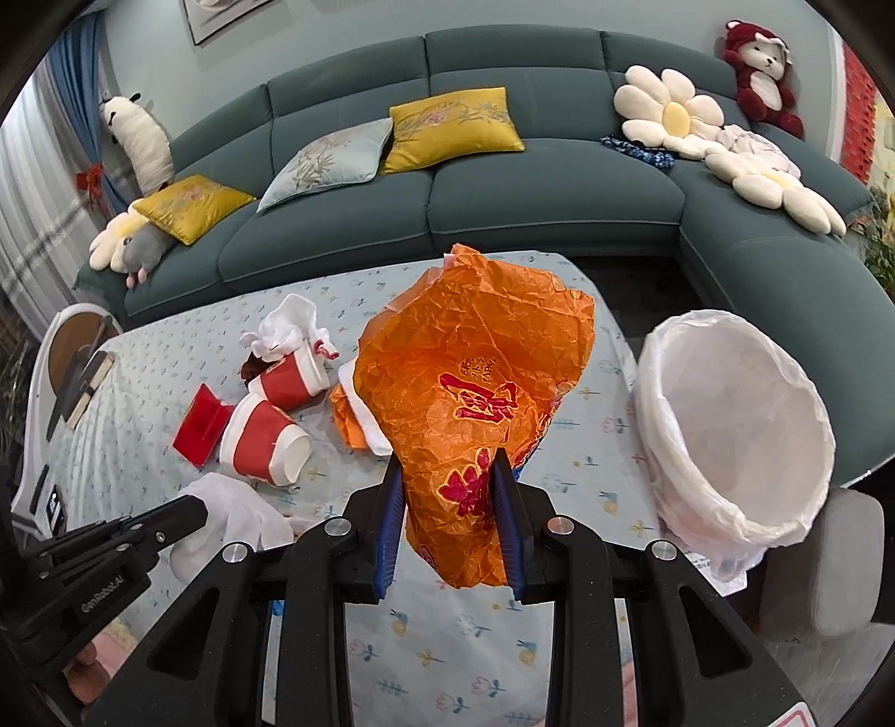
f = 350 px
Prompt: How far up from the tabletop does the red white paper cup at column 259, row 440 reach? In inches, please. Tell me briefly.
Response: It stands 1.9 inches high.

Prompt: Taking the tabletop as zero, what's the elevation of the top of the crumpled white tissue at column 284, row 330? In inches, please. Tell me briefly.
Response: It reaches 3.1 inches.

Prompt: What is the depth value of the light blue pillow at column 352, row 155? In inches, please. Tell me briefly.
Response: I'd estimate 34.1 inches.

